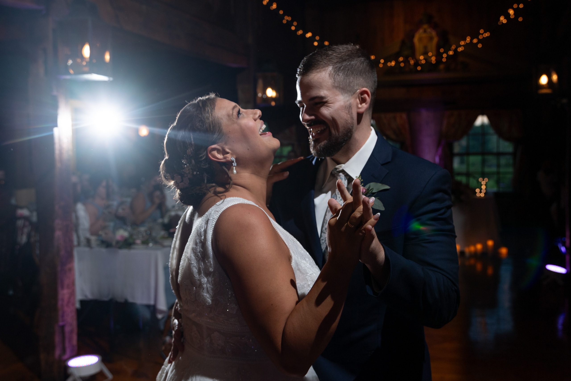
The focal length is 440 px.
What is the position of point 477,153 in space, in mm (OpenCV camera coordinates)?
(4966, -951, 11250)

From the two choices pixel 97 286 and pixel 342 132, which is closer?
pixel 342 132

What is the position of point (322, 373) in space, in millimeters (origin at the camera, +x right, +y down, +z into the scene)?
(122, 597, 1420)

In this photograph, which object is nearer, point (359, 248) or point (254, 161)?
point (359, 248)

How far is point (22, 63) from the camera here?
3.35m

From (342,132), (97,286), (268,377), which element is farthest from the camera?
(97,286)

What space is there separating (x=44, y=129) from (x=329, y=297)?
10.4ft

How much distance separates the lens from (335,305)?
1.02m

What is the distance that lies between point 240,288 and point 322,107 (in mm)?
796

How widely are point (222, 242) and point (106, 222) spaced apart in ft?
13.0

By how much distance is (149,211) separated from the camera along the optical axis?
17.3 ft

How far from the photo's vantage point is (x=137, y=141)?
833 centimetres

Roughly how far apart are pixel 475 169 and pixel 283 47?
589cm

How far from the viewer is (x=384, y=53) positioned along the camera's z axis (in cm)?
1088

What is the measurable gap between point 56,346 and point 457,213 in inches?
247

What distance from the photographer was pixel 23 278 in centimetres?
531

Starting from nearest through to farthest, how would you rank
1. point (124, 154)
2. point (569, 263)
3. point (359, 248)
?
1. point (359, 248)
2. point (569, 263)
3. point (124, 154)

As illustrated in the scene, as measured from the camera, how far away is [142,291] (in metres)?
4.01

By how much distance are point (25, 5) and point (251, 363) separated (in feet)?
10.6

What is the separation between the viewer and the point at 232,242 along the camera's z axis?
1102 millimetres

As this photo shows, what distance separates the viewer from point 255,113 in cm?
146

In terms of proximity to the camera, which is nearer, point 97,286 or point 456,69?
point 97,286

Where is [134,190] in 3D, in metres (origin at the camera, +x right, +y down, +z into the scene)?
(-2.01, 0.00, 5.80)
